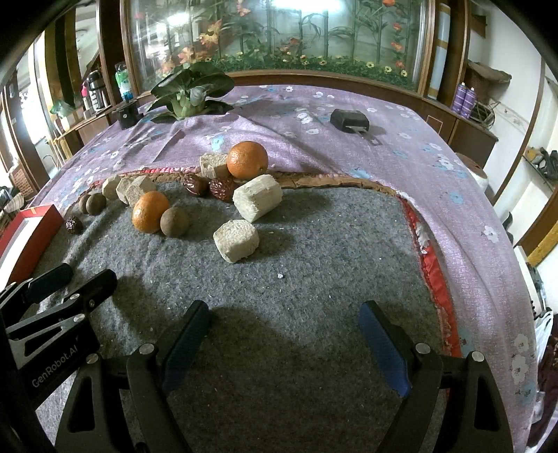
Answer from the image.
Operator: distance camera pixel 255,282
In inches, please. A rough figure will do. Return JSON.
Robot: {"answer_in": 5}
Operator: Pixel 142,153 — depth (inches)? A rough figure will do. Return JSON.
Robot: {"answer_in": 10}
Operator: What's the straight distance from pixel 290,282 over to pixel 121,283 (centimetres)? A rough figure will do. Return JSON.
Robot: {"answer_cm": 12}
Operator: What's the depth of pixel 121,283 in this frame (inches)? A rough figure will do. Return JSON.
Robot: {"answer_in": 5}
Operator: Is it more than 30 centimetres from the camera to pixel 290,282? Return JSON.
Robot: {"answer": false}
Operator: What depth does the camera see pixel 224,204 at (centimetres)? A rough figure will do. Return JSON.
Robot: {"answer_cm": 17}
